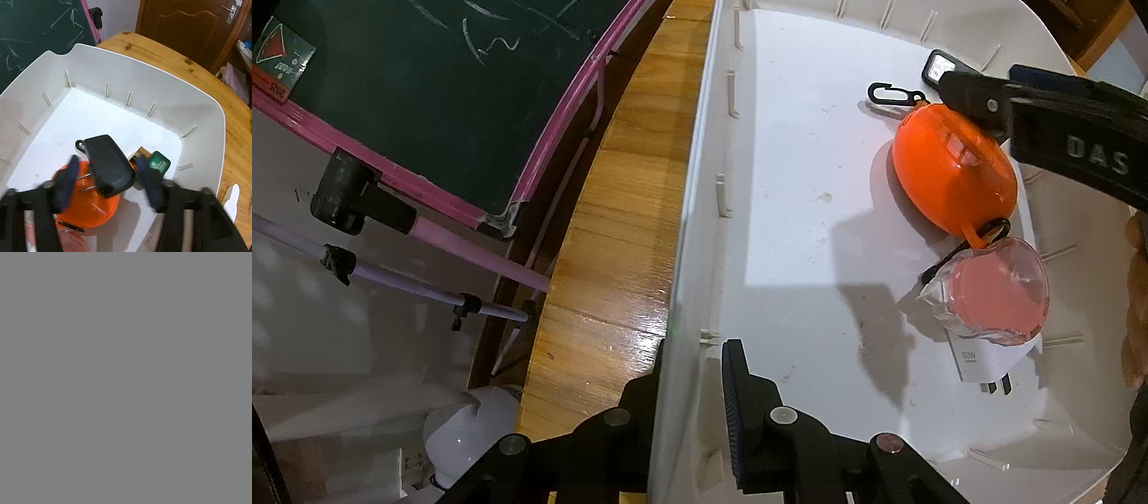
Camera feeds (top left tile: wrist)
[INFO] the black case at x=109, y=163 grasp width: 0.03 m
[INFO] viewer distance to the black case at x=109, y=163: 0.11 m
